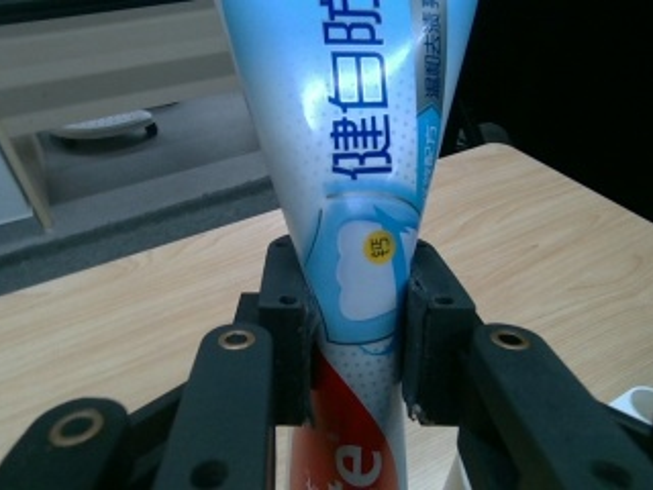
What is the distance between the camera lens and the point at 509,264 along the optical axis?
0.431 metres

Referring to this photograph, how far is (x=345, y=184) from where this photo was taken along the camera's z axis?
82 mm

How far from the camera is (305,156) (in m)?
0.081

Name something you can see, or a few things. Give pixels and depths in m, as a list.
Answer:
- light-blue plastic toothpaste tube [358,184]: 0.082 m

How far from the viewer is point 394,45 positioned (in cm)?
7.9

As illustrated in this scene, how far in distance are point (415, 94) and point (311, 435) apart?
0.232ft

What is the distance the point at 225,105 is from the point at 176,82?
78.2cm

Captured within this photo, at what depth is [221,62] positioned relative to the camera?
1390 millimetres

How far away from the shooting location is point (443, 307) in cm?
7.7

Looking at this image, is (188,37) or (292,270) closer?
(292,270)

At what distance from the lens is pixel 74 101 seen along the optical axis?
1.247m

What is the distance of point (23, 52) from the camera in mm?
1115

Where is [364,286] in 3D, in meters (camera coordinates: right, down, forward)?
(0.007, 0.008, 0.085)

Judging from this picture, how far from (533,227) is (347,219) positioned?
1.462ft

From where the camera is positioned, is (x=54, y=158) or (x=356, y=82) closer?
(x=356, y=82)

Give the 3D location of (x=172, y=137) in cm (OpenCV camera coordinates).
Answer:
(-66.6, -46.3, 187.6)

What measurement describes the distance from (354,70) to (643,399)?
234 millimetres

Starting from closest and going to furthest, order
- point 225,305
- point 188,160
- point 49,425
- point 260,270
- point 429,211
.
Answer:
point 49,425, point 225,305, point 260,270, point 429,211, point 188,160
